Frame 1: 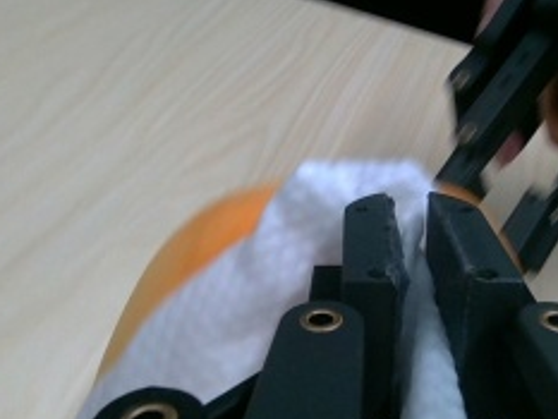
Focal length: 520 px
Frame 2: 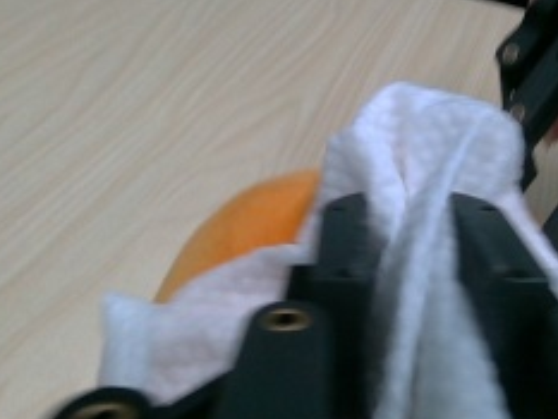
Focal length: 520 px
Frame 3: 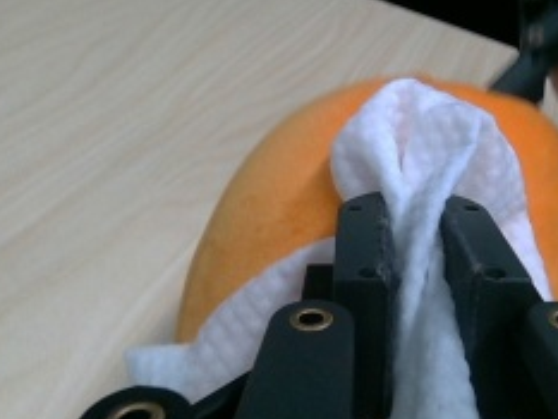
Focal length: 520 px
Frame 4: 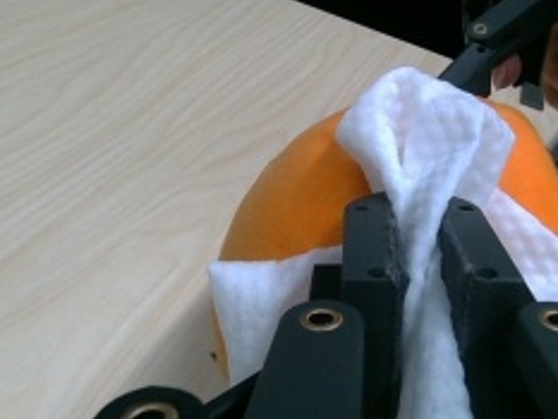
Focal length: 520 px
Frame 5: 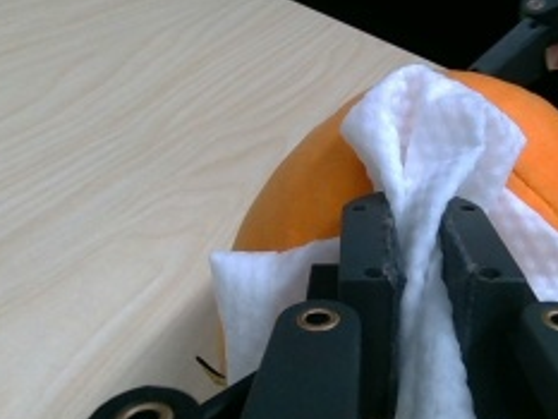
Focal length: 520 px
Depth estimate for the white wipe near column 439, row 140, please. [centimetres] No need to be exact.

11

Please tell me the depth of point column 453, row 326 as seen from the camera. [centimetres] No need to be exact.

8

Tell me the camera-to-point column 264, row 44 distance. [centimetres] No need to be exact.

42

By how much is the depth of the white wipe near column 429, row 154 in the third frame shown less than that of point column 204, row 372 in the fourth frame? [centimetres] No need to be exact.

9

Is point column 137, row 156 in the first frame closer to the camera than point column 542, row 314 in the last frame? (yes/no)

No

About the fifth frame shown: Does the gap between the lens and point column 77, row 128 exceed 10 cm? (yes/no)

Yes

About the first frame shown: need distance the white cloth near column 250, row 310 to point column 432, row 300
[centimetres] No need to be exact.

3

